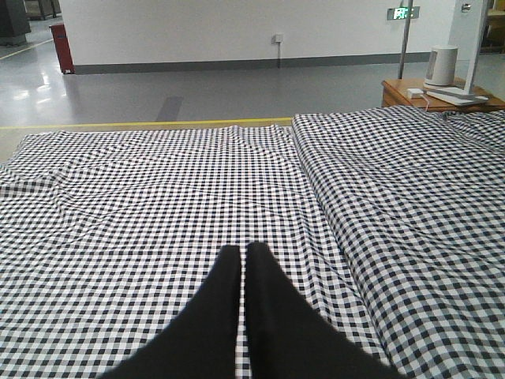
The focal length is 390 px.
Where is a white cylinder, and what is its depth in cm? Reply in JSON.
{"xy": [444, 54], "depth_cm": 185.9}
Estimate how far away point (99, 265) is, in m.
0.81
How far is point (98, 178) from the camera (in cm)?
118.3
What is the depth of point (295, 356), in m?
0.06
